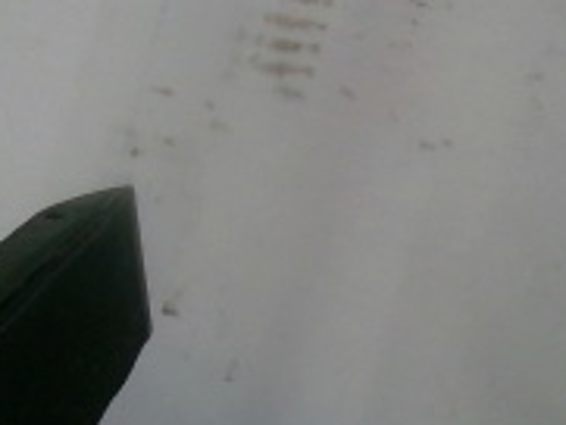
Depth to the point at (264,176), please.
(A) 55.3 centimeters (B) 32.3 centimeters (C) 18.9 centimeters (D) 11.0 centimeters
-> B
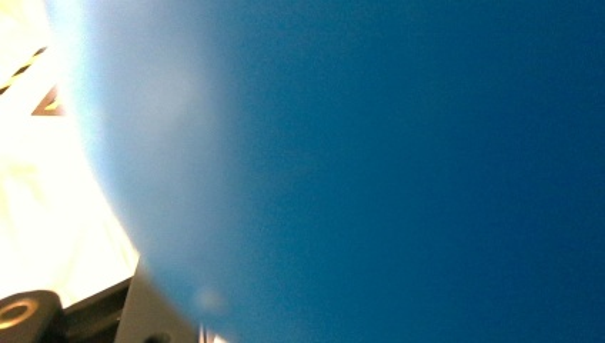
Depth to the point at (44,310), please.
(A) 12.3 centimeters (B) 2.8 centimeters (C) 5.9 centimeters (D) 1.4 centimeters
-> C
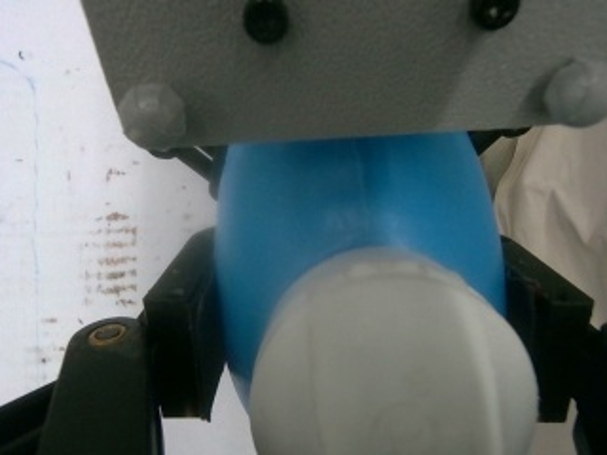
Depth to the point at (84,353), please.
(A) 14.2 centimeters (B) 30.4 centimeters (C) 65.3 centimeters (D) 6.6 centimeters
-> D
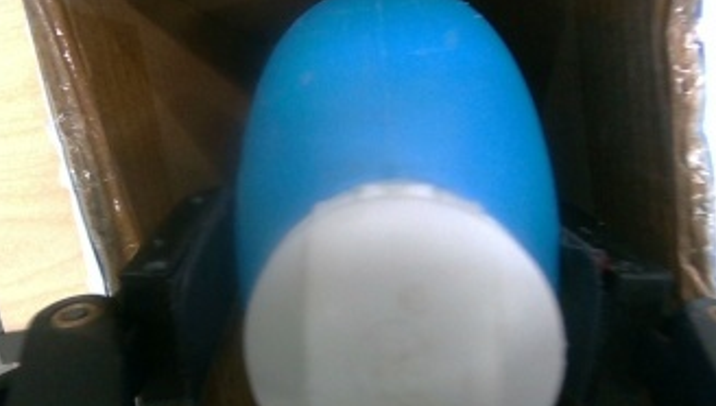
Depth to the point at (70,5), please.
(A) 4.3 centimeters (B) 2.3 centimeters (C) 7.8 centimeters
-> C
